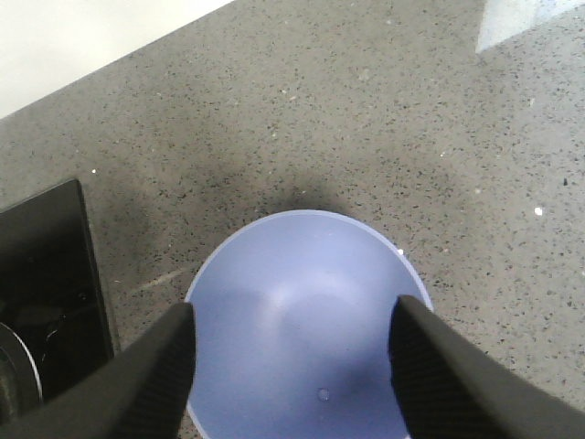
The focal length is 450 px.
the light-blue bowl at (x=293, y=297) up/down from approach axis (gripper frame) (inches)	4.0 down
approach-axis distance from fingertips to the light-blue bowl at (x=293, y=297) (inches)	7.1
